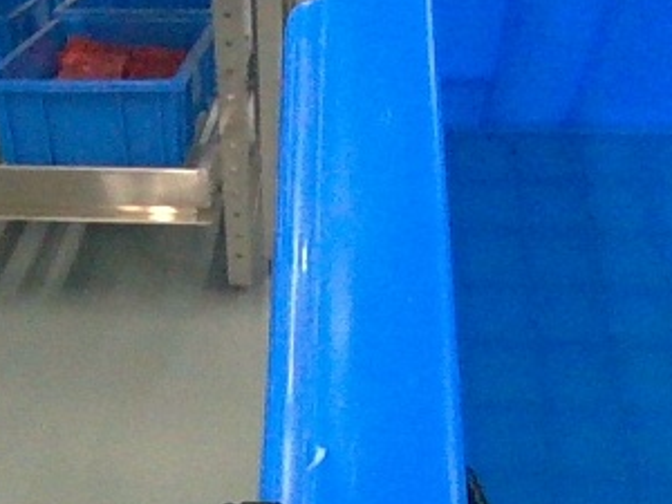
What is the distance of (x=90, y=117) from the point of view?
1.435 meters

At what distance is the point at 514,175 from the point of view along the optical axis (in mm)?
314

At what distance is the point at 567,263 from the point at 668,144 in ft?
0.203

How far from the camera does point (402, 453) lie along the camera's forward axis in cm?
8.8

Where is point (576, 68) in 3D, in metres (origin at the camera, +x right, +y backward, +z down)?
(0.075, -0.296, -0.057)

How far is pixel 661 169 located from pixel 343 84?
22.9 cm

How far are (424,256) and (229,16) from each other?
138.3 cm

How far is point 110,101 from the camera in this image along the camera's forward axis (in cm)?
142.2

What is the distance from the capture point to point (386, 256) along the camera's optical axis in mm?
102

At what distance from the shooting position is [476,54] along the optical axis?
28.9 cm

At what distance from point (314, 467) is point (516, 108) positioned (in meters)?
0.240

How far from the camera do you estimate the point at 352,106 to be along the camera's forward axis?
4.49 inches

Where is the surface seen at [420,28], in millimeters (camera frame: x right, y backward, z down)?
(11, -122, -29)

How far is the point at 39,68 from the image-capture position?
1.622m

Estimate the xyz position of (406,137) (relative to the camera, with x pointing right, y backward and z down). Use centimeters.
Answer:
(0.8, -11.0, -1.3)

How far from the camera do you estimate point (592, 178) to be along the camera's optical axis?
0.315 m

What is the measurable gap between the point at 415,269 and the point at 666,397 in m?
0.195

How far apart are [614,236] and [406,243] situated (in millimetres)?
217
